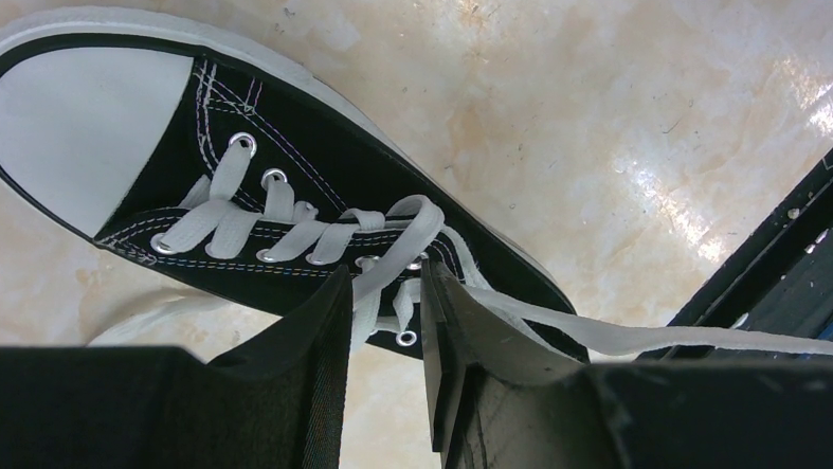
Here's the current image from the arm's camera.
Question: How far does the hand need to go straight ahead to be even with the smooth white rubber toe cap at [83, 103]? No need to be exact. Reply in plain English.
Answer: Roughly 30 millimetres.

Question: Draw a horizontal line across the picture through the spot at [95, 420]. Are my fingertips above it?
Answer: Yes.

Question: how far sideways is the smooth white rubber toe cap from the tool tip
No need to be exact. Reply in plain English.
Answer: 91 millimetres left, roughly.

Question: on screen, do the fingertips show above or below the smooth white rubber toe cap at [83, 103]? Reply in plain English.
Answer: In the 2D image, the fingertips are below the smooth white rubber toe cap at [83, 103].

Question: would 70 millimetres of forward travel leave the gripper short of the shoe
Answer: no

